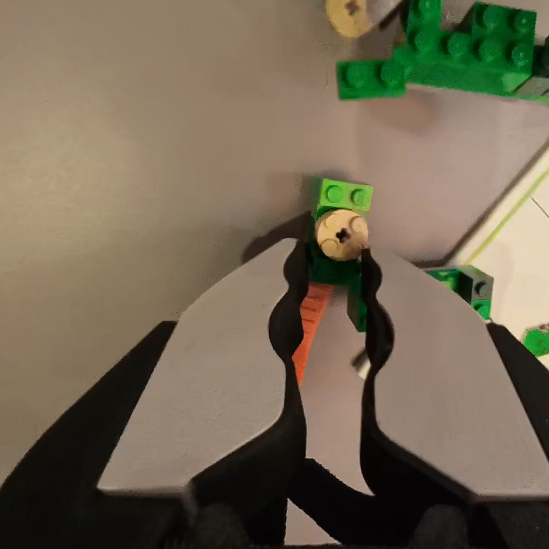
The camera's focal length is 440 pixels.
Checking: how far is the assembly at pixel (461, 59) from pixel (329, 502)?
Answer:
16.2 centimetres
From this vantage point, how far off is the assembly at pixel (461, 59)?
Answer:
9.9 centimetres
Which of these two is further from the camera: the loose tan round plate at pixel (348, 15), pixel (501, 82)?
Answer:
the loose tan round plate at pixel (348, 15)
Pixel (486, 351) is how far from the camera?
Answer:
8.1 centimetres
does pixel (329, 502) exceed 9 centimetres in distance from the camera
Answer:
yes
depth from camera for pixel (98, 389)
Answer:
8.3 centimetres
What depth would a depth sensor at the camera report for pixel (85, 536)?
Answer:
6.0 centimetres
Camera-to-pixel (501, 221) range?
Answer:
15.8 centimetres
